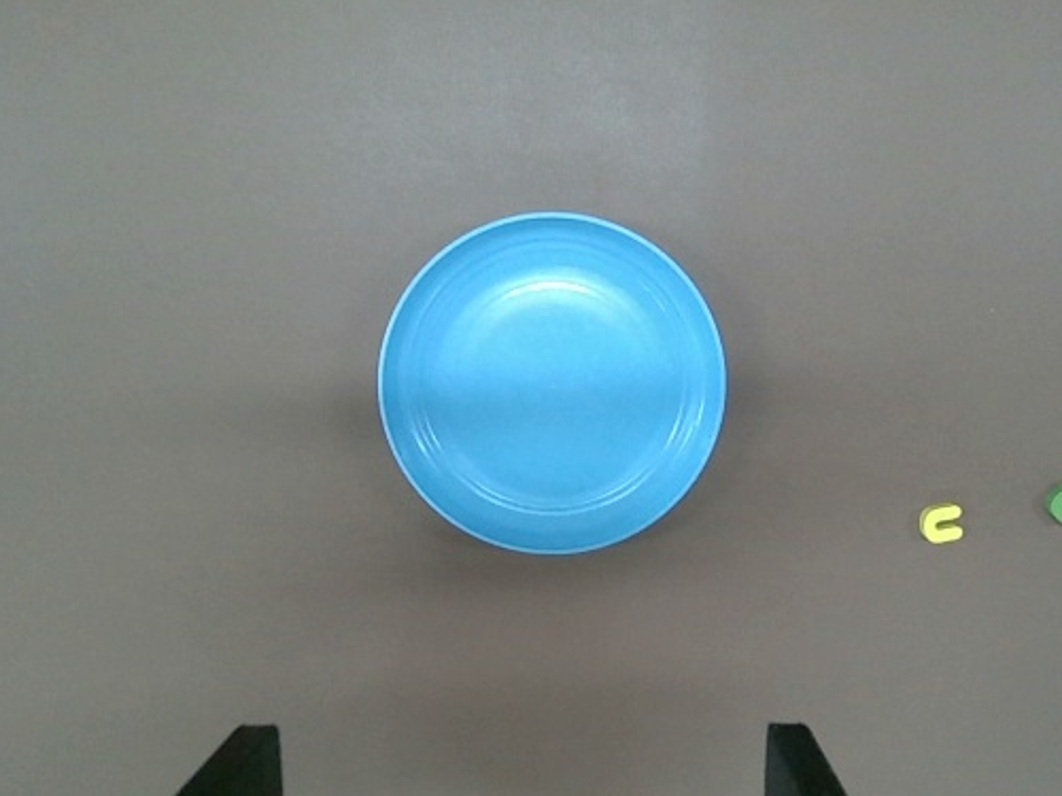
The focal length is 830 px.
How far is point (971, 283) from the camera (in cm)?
48.8
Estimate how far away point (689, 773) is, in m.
0.552
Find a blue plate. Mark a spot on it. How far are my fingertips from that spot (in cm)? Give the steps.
Where the fingertips would meet: pixel (526, 742), depth ≈ 16.4 cm
Blue plate: pixel (555, 374), depth ≈ 48.1 cm
Ahead = object depth - fingertip depth = 48.1 - 16.4 = 31.7 cm
Right of the fingertips ≈ -0.3 cm
Down from the fingertips ≈ -9.5 cm
Total distance = √(ahead² + right² + down²) = √(31.7² + (-0.3)² + (-9.5)²) = 33.1 cm
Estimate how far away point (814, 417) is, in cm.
50.2
